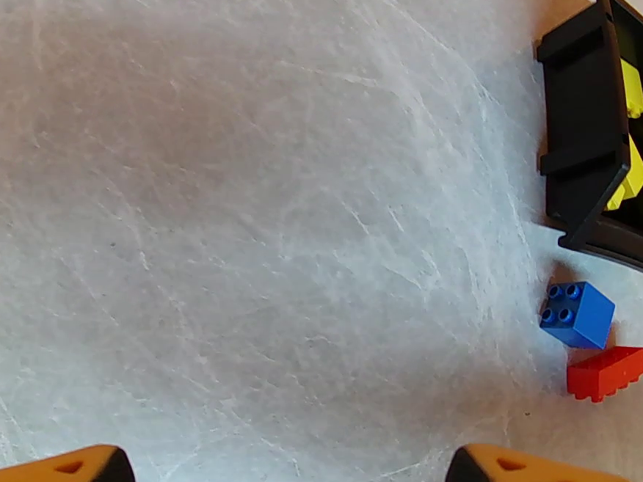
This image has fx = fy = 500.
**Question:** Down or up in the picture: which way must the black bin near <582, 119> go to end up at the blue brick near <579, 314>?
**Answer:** down

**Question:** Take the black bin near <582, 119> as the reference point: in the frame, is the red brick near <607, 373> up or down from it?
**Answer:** down

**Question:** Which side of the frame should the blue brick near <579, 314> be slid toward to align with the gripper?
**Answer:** left

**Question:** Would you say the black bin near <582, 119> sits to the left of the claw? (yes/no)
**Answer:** no

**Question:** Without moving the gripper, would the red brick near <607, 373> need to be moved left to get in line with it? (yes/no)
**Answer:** yes

